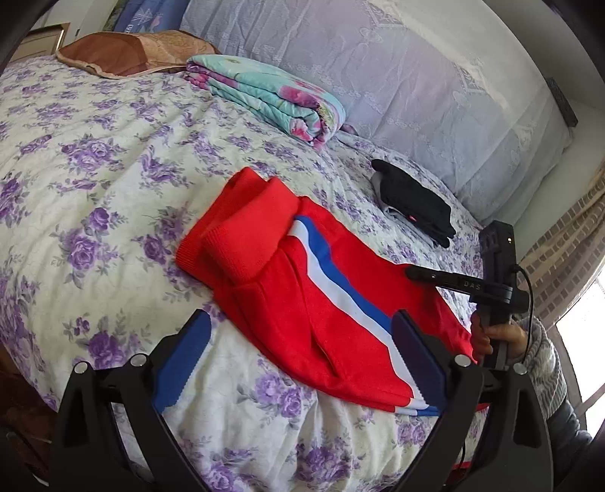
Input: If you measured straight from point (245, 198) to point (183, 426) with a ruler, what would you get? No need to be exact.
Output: around 15 cm
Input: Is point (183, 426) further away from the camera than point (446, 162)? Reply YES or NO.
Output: NO
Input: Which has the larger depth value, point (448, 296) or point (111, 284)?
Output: point (448, 296)
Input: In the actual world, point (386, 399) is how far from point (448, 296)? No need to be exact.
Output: around 36 cm
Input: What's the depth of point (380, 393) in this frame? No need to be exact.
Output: around 15 cm
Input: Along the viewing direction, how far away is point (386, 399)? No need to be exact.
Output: around 15 cm
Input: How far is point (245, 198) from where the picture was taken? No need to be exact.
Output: around 16 cm
